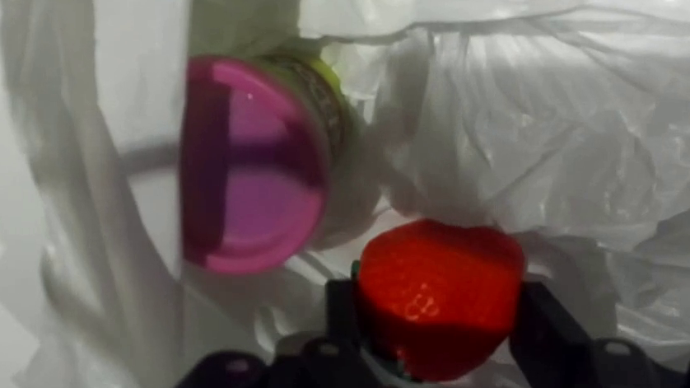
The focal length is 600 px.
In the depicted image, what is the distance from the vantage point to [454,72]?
0.517 feet

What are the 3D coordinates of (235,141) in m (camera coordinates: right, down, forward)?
(-0.023, -0.011, 0.126)

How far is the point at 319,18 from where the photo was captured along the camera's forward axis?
0.522ft

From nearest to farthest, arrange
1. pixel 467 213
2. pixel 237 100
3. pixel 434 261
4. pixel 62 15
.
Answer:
pixel 62 15, pixel 237 100, pixel 434 261, pixel 467 213

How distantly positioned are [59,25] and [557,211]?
0.126m

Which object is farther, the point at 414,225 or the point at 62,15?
the point at 414,225

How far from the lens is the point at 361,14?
156 mm

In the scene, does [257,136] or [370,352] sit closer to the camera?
[257,136]

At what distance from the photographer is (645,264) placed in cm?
16.5

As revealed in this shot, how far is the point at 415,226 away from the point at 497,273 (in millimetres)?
24

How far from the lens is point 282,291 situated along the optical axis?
19.2 centimetres

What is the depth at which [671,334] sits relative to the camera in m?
0.167

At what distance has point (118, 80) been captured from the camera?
106 mm

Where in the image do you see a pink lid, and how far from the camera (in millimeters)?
(267, 175), 129 millimeters

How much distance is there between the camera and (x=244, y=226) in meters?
0.132

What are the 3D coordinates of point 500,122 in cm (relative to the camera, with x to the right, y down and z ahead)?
(4.0, -1.8, 16.1)

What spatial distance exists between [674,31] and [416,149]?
0.216ft

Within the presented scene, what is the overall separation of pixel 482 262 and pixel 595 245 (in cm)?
4.0
